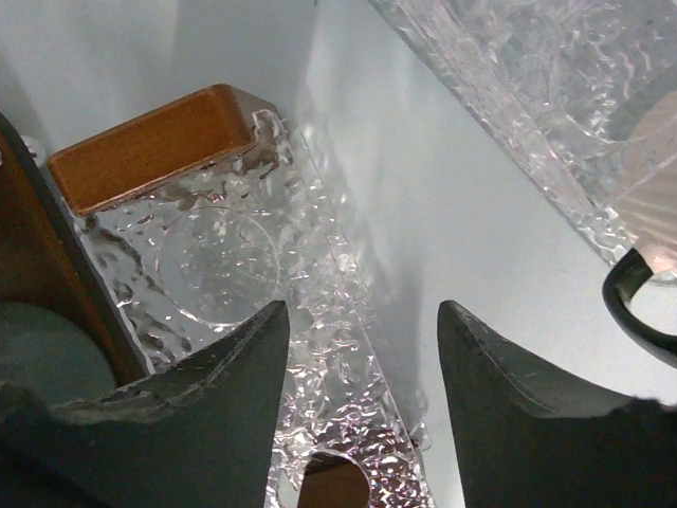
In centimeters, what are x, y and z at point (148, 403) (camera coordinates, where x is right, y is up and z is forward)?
(-2.8, -2.2, 6.7)

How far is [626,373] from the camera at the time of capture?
218mm

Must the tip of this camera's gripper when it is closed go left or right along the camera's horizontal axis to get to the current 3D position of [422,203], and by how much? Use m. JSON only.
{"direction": "right", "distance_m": 0.031}

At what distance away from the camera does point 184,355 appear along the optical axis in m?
0.220

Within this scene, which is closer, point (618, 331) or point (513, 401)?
point (513, 401)

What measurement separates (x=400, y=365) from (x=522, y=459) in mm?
156

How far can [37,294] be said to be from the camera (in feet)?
0.655

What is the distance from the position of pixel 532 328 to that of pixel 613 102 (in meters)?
0.127

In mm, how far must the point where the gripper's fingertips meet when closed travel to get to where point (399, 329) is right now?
77

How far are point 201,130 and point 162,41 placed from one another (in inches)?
3.84

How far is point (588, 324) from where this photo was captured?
21.4cm

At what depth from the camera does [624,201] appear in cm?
18.1

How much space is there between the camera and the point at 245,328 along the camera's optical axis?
0.116 m

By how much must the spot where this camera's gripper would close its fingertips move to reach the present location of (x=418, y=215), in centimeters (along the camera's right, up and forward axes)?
(2.9, 3.6, 5.8)

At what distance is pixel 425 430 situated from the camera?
0.232m

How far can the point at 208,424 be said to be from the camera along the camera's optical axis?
76 mm

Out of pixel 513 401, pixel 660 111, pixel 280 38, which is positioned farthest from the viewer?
pixel 280 38

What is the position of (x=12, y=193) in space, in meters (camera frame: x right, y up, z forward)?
(-0.133, 0.025, 0.192)

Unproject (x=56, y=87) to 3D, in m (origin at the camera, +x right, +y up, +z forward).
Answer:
(-0.124, 0.074, 0.206)

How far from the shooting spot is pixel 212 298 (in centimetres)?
21.7

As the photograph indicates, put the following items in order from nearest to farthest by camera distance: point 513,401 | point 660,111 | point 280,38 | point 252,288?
point 513,401, point 660,111, point 280,38, point 252,288

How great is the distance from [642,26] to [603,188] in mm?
42

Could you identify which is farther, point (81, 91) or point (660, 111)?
point (81, 91)

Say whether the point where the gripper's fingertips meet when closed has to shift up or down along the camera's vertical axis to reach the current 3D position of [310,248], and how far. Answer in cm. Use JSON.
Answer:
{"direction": "up", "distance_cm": 2.1}

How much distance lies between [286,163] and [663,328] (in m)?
0.197

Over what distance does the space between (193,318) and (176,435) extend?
0.531 ft

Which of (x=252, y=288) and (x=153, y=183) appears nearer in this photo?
(x=153, y=183)
